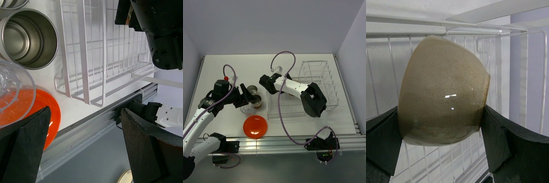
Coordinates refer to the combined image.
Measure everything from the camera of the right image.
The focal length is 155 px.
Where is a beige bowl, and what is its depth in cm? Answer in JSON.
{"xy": [441, 97], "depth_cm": 11.4}
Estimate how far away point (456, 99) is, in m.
0.12
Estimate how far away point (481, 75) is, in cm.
12.5
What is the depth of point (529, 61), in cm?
50.2
